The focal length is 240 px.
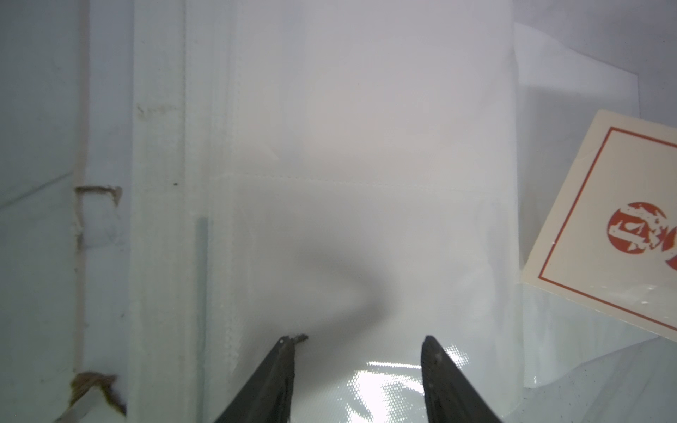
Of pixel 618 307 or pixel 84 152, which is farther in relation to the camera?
pixel 618 307

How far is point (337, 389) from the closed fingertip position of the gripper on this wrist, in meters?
0.02

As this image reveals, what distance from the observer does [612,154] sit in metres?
0.15

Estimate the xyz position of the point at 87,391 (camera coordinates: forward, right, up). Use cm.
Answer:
(8.7, -9.5, -6.1)

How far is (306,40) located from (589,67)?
0.776ft

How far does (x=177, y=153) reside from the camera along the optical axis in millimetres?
85

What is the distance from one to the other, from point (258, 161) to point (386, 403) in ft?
0.37

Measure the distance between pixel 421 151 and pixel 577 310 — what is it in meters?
0.18

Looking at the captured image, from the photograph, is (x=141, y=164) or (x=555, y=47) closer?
(x=141, y=164)

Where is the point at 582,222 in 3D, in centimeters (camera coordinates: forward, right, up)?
(15.1, 14.9, -0.6)

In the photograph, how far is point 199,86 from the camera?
88mm

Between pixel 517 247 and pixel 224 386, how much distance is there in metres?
0.17

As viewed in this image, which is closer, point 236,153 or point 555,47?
point 236,153

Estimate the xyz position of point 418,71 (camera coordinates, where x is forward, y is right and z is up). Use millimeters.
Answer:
(114, 34, 63)

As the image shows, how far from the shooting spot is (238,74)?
0.09 m

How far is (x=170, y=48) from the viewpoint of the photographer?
9.8 cm

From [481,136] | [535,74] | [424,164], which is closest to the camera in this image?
[424,164]

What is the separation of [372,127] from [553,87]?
16.1 cm

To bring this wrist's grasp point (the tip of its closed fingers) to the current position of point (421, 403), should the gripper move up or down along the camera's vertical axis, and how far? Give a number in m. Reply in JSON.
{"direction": "down", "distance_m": 0.034}

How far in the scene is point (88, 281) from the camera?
8.9 cm

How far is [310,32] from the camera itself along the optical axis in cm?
11.0

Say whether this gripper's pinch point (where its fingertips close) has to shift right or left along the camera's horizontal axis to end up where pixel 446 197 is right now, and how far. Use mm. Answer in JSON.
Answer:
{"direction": "right", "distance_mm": 49}

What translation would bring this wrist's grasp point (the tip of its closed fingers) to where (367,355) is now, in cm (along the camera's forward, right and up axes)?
(0.8, 0.8, -0.8)

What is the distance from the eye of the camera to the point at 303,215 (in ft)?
0.31

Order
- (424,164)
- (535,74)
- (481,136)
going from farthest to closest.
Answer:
(535,74), (481,136), (424,164)

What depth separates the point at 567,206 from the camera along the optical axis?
0.507ft

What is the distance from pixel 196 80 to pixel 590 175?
221 mm
